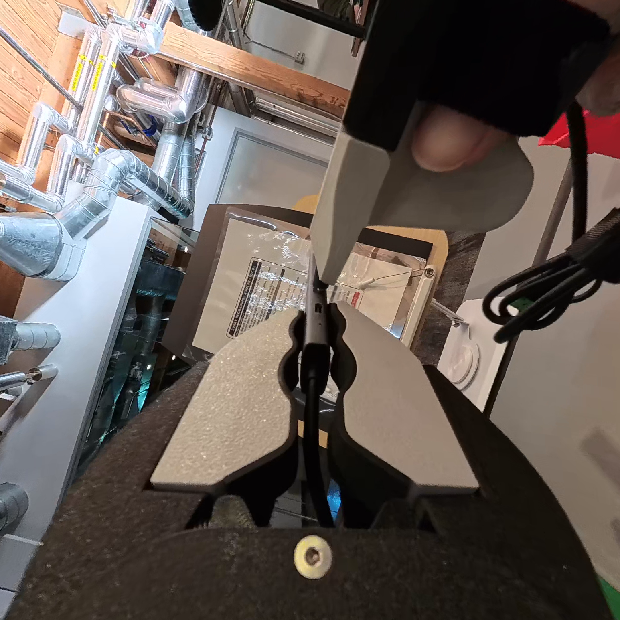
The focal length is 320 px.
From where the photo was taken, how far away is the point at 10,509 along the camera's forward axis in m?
2.478

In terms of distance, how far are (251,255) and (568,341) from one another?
1.352ft

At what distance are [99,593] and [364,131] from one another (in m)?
0.102

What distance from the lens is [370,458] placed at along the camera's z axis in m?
0.066

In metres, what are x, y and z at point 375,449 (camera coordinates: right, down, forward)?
(0.014, 0.030, 0.068)

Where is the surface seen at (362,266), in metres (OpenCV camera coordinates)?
(0.074, -0.058, 0.450)

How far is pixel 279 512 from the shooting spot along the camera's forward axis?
4.181 metres

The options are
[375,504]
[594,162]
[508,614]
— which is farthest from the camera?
[594,162]

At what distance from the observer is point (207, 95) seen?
10.530 ft

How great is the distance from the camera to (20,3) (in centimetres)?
241.2

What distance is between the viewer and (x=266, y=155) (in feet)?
13.665

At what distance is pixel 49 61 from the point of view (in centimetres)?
271.7

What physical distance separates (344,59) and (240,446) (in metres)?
5.890

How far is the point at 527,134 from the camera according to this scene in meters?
0.078

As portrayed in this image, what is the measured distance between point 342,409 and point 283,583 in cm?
3.9

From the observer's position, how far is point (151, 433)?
0.235 feet

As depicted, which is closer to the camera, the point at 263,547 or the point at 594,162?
the point at 263,547

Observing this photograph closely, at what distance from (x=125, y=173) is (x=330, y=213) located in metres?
3.076

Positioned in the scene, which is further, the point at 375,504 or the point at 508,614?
the point at 375,504

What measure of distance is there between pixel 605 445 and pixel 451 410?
0.964 feet

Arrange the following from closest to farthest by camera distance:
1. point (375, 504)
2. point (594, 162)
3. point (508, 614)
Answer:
1. point (508, 614)
2. point (375, 504)
3. point (594, 162)

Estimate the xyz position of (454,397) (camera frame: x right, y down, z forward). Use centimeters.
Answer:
(3.8, 2.3, 8.2)
